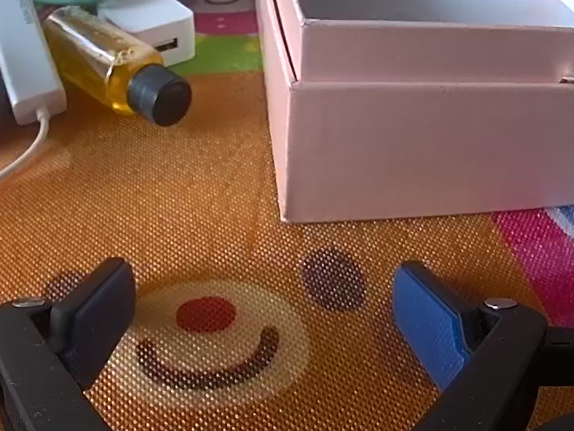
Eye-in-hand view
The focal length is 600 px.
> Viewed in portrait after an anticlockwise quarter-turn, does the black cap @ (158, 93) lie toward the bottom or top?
bottom
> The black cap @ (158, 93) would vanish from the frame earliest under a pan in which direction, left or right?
right
